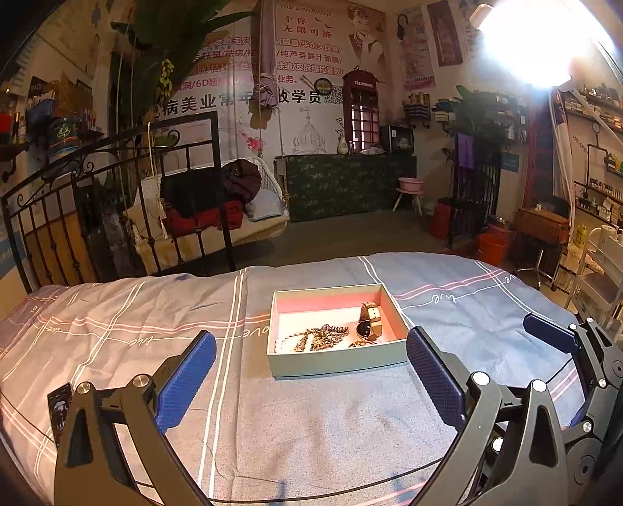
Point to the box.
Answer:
[335, 364]

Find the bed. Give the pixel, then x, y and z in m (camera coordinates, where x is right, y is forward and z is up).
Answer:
[117,335], at (-0.412, 0.366, -0.155)

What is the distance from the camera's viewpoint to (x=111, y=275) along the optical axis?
1108 mm

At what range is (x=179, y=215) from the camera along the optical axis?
140.6cm

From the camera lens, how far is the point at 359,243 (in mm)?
2067

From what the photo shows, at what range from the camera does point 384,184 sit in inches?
113.65

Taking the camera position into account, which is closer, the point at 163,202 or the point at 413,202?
the point at 163,202

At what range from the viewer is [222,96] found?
81.74 inches

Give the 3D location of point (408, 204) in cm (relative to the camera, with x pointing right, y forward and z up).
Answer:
(132.6, 301.2, 79.7)

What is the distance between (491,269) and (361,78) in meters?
3.282

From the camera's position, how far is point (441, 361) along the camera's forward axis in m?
0.078

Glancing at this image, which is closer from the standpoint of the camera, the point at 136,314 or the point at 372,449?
the point at 372,449

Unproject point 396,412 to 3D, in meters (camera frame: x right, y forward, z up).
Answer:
(0.105, 0.238, -0.184)

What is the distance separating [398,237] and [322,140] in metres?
1.617

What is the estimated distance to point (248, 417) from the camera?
245mm

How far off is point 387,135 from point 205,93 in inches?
93.62

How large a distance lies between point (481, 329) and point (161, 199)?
1905 millimetres

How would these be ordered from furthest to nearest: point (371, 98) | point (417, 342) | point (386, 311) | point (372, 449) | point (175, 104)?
point (371, 98) → point (175, 104) → point (386, 311) → point (372, 449) → point (417, 342)

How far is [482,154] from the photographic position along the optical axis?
1.865m
